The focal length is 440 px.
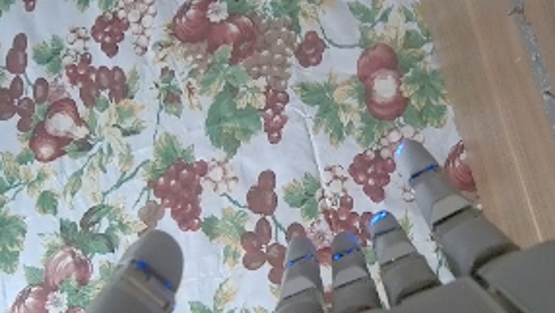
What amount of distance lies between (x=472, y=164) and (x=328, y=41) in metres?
0.24

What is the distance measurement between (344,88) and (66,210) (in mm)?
406

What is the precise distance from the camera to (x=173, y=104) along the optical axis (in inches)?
24.94

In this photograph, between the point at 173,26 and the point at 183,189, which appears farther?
the point at 173,26

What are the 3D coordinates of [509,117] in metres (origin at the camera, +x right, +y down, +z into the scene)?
(0.202, -0.031, 0.358)

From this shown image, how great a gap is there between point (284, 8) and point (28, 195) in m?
0.43

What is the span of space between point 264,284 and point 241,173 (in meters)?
0.14

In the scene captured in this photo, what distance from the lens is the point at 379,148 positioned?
555mm

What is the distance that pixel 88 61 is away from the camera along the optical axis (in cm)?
68.1

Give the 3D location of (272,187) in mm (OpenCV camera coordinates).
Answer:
(-3, 39, 575)

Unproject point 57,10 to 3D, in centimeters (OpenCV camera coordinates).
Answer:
(-31.3, -19.0, 71.2)

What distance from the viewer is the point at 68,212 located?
0.63 metres

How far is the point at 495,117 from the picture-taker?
15.37 inches

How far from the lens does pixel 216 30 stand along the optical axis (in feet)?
2.11

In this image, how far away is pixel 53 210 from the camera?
63.9 cm

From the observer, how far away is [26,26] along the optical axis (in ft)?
2.36

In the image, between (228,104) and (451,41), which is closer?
(451,41)

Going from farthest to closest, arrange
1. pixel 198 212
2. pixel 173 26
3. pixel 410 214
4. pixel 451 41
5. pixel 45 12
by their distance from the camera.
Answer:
pixel 45 12 > pixel 173 26 > pixel 198 212 > pixel 410 214 > pixel 451 41

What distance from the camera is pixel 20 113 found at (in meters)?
0.69

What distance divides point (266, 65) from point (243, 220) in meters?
0.20

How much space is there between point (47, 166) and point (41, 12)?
215 mm

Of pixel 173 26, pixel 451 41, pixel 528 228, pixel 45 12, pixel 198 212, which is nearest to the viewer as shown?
pixel 528 228

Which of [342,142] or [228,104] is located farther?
[228,104]
